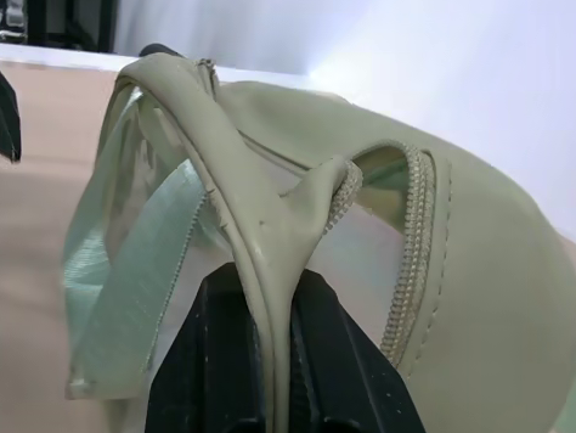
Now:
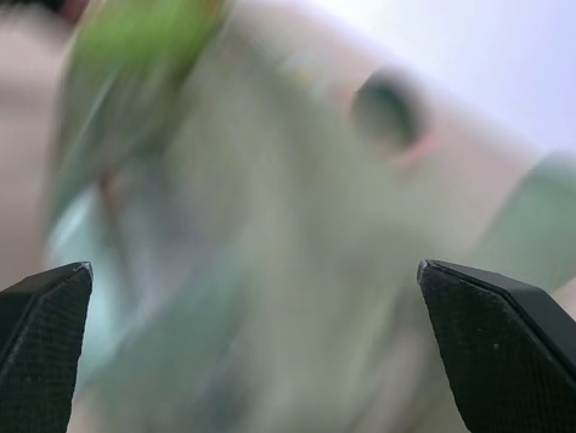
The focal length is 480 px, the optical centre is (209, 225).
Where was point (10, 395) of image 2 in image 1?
on the gripper
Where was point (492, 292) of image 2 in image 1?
on the gripper
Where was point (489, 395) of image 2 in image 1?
on the gripper
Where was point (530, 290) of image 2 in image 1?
on the gripper
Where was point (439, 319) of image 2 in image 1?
on the gripper
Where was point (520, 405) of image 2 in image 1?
on the gripper
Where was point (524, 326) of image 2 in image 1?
on the gripper
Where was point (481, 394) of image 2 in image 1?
on the gripper
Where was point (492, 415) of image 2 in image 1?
on the gripper
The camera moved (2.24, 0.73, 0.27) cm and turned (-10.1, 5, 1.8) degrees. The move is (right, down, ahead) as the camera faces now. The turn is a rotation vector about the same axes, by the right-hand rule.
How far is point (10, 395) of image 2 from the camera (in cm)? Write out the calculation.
Match in image 1: it moves with the camera, so can't triangulate
Depth by eye ~ 6.3 cm
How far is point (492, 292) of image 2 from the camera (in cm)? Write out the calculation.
Match in image 1: it moves with the camera, so can't triangulate
Depth by eye ~ 7.8 cm
